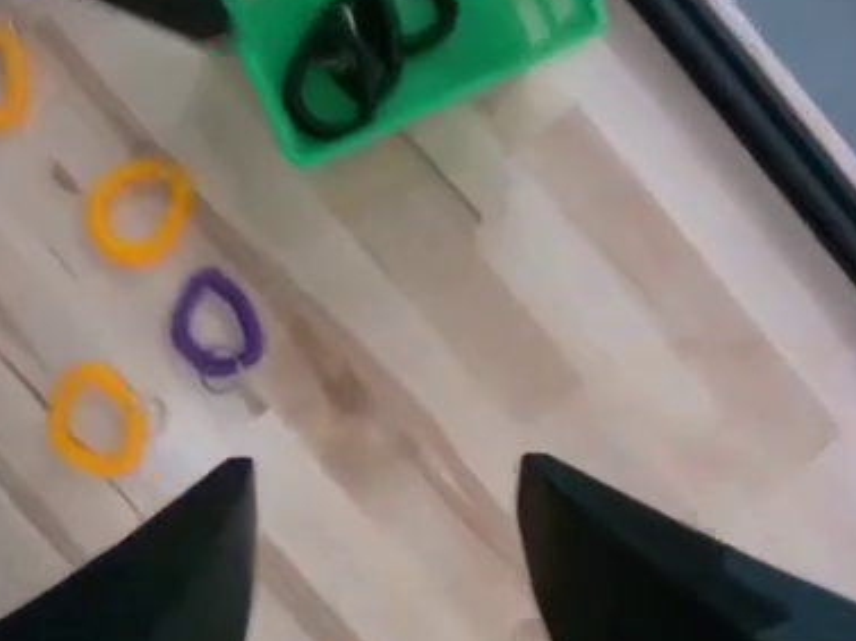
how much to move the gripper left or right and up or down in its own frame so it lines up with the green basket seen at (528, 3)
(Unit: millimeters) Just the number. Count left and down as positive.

[-85, -98]

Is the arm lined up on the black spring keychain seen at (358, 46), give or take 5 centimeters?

Nope

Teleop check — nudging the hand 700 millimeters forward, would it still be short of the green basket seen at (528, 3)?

Nope

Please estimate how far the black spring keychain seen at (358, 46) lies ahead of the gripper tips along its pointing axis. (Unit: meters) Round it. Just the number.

0.29

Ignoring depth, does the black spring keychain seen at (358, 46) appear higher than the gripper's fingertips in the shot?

Yep

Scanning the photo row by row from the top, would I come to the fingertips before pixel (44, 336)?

Nope

